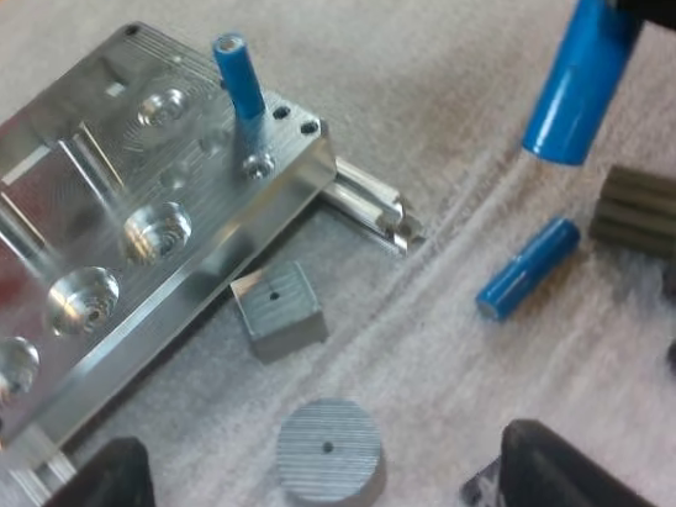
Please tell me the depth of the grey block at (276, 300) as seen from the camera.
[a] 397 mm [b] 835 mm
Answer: a
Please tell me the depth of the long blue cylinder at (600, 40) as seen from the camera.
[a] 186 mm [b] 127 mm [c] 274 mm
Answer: a
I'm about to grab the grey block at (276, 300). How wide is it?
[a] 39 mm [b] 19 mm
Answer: a
